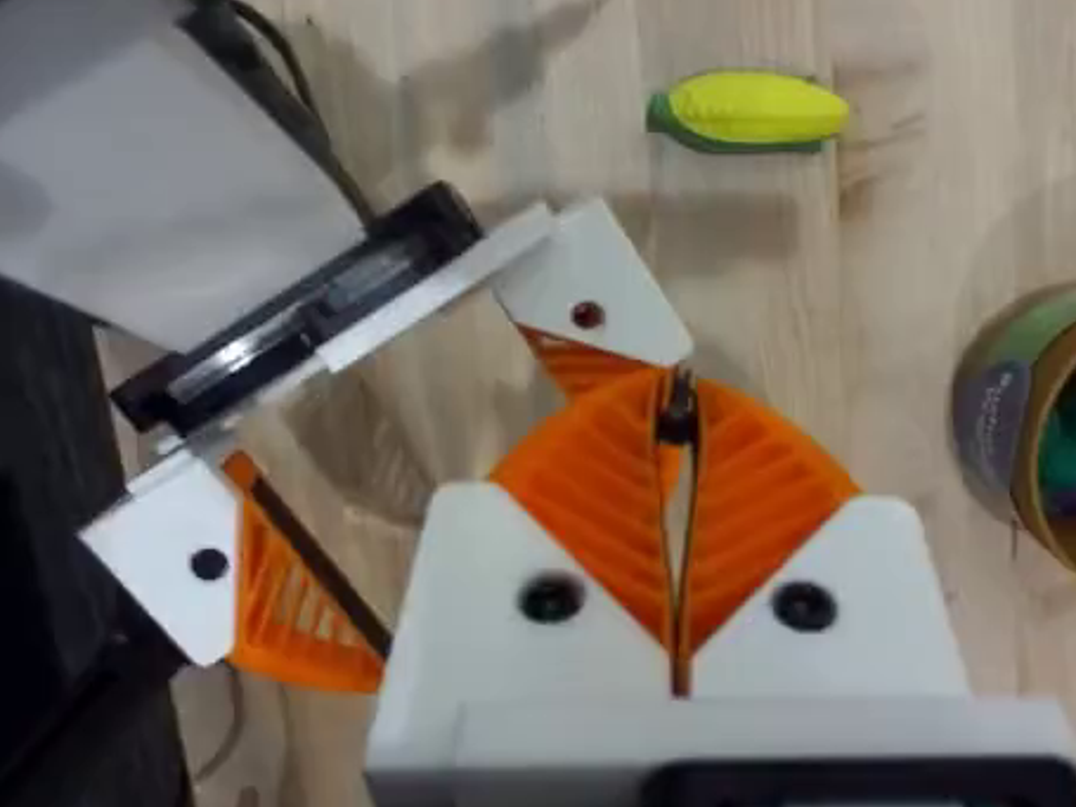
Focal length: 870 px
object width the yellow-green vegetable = 3.5 centimeters
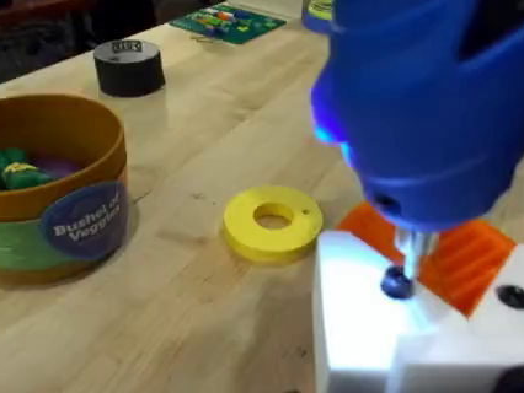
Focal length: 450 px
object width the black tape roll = 8.0 centimeters
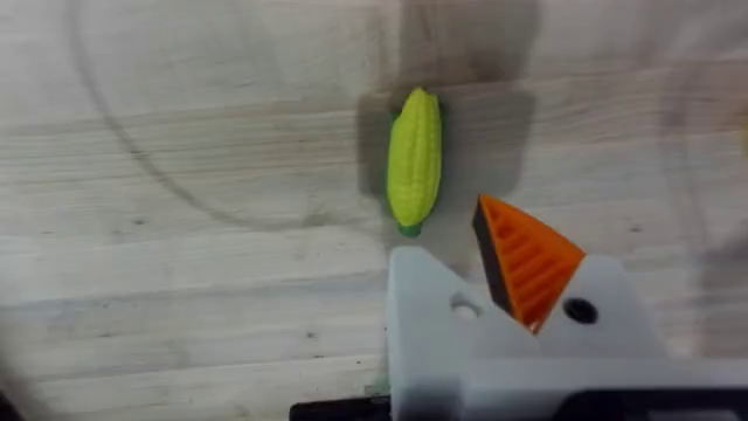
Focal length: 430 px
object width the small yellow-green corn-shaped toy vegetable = 3.3 centimeters
